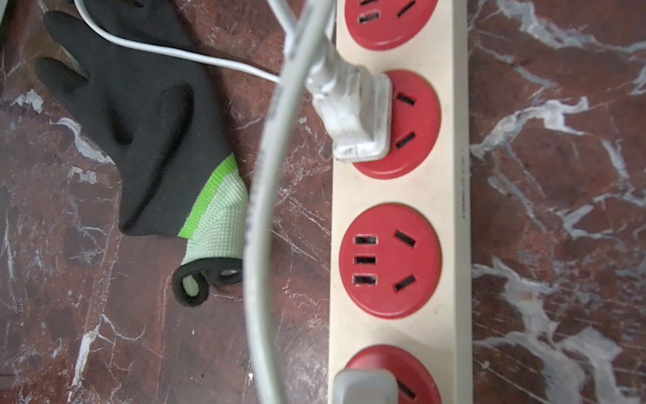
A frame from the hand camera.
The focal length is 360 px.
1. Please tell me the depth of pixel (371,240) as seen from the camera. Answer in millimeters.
Roughly 126 millimeters from the viewpoint.
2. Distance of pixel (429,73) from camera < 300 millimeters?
yes
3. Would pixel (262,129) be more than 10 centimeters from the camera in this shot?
yes
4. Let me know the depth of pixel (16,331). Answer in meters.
Somewhere near 0.298 meters.
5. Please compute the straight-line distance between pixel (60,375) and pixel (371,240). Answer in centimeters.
Around 25.8 centimeters.
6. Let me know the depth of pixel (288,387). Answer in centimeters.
16.8 centimeters, roughly.
